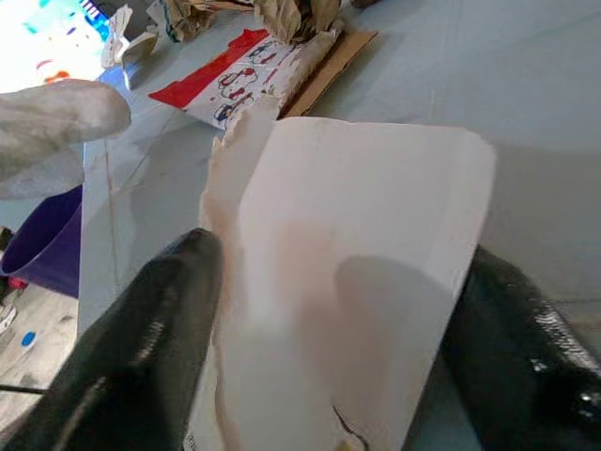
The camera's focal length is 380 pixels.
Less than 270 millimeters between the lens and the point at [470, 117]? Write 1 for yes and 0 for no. 1
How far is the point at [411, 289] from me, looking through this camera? 81 millimeters.
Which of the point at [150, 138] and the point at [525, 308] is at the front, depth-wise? The point at [525, 308].
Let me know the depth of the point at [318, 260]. 105 millimeters.
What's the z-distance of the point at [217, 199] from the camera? 150 millimeters.
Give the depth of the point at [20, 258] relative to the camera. 863 millimeters.
